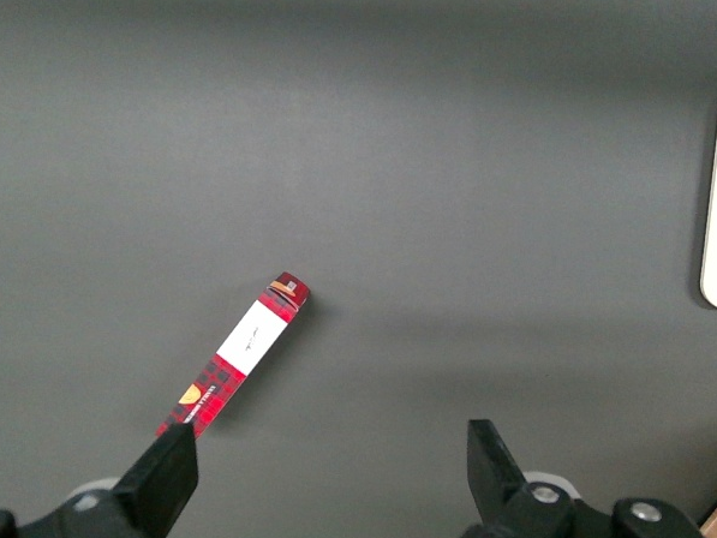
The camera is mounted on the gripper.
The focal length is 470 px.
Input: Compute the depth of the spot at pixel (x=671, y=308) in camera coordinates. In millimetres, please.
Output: Its depth is about 562 millimeters.
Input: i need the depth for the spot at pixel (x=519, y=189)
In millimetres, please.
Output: It's about 543 millimeters away.
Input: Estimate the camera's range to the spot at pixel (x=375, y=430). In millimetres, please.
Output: Around 585 millimeters.
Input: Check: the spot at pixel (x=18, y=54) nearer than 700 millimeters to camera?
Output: Yes.
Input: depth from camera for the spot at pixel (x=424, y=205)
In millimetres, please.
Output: 547 millimeters from the camera.
